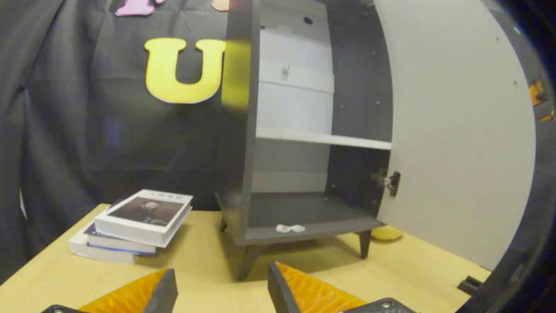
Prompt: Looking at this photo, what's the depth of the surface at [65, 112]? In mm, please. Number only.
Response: 561

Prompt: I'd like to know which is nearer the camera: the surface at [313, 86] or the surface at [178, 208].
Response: surface at [178, 208]

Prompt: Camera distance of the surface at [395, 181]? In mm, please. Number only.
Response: 501

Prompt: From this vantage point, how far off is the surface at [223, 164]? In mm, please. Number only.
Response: 574

